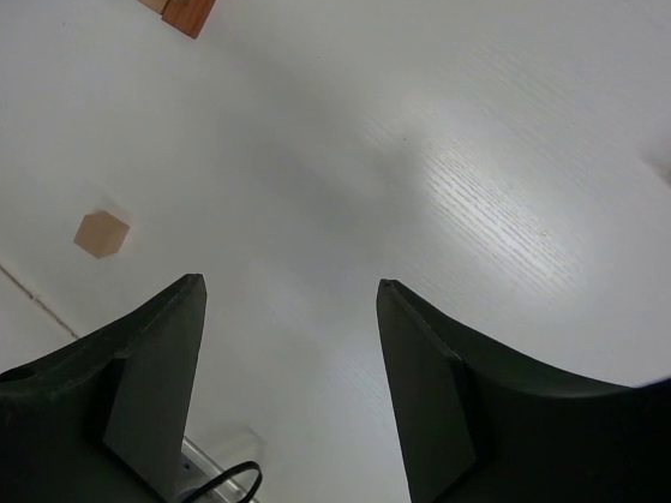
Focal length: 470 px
Prompt: I'm curious how wide the tan cube at <101, 233> is. Use meters. No need to be exact.
Response: 0.04 m

Prompt: What's the camera depth reading for the tan cube at <101, 233>?
1) 1.29 m
2) 2.28 m
3) 0.73 m
4) 0.42 m
Response: 4) 0.42 m

